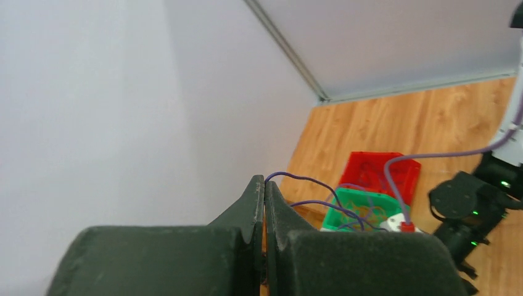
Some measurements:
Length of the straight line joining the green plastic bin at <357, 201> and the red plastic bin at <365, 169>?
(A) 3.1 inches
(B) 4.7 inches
(B)
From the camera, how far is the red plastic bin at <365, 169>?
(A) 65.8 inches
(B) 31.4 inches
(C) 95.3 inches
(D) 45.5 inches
(B)
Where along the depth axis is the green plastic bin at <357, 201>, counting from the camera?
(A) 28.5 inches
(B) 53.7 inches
(A)
